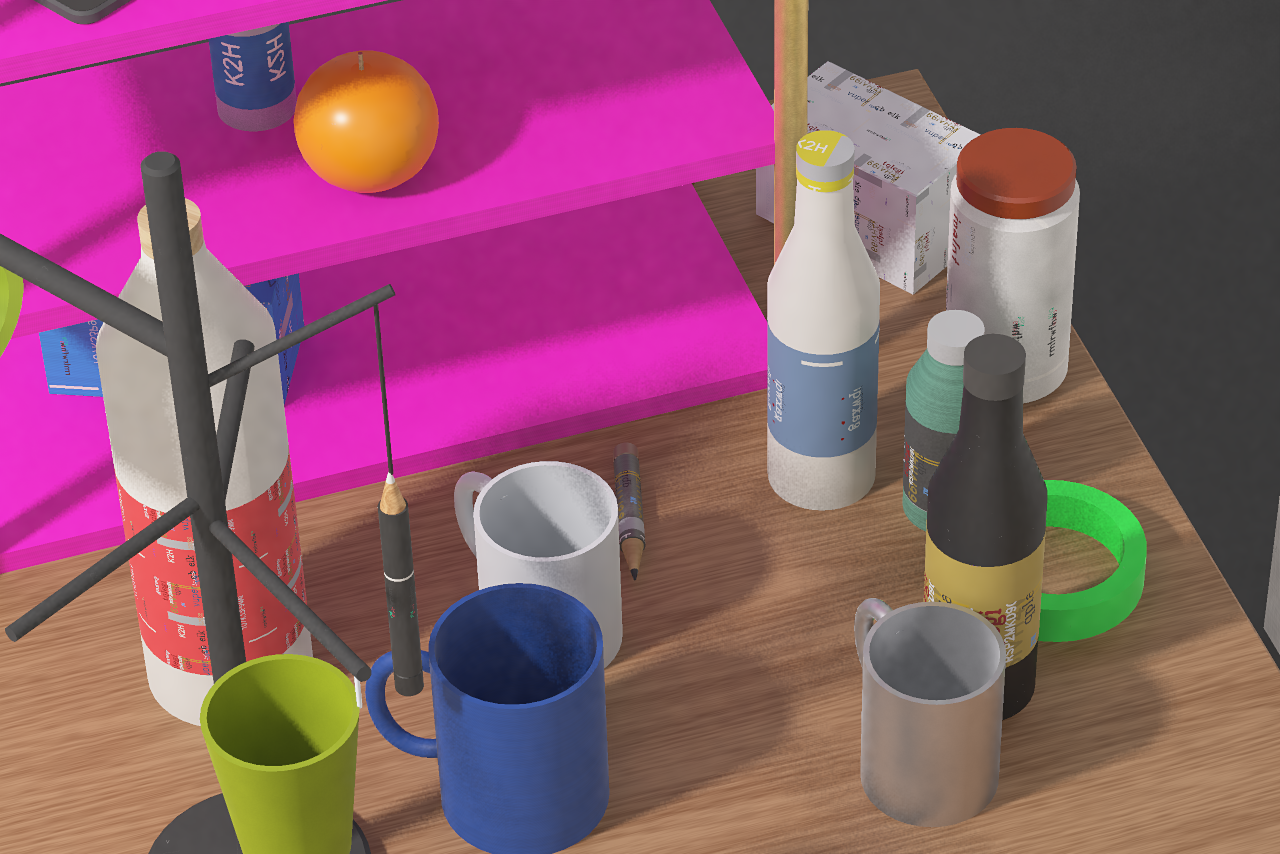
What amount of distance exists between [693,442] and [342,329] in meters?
0.22

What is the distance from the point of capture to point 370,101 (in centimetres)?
203.5

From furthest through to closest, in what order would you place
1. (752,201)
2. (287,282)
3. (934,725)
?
(752,201) > (287,282) > (934,725)

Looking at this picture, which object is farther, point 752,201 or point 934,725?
point 752,201

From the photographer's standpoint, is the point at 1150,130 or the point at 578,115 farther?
the point at 1150,130

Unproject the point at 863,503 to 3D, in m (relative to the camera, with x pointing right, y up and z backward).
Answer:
(0.123, -0.042, -2.154)

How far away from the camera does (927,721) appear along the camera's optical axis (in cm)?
192.7

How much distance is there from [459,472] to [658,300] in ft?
0.56

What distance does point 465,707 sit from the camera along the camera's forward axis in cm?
190.7

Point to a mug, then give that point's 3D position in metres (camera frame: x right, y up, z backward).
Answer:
[517, 750], at (-0.060, -0.159, -1.917)

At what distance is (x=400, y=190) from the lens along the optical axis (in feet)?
6.84

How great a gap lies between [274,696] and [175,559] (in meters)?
0.26

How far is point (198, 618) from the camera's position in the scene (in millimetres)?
1986

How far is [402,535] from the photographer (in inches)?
71.33

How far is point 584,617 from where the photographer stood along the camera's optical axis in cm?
194.6

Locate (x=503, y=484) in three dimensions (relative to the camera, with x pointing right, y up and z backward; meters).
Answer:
(-0.071, -0.030, -2.045)

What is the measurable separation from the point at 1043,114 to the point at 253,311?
158.5 centimetres

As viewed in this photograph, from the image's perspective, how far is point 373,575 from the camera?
6.962 ft
